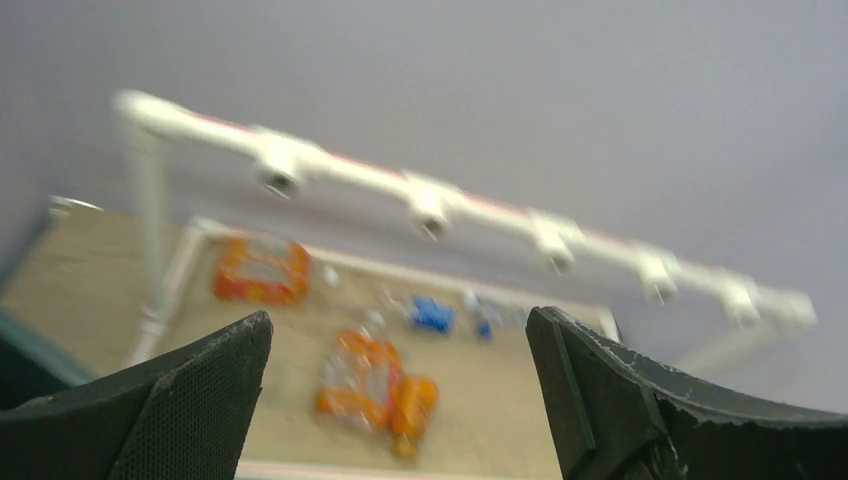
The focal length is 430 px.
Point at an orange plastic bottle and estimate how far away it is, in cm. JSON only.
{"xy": [419, 390], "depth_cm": 66.2}
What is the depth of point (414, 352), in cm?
76.9
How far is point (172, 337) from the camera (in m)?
0.63
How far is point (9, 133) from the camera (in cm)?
56.9
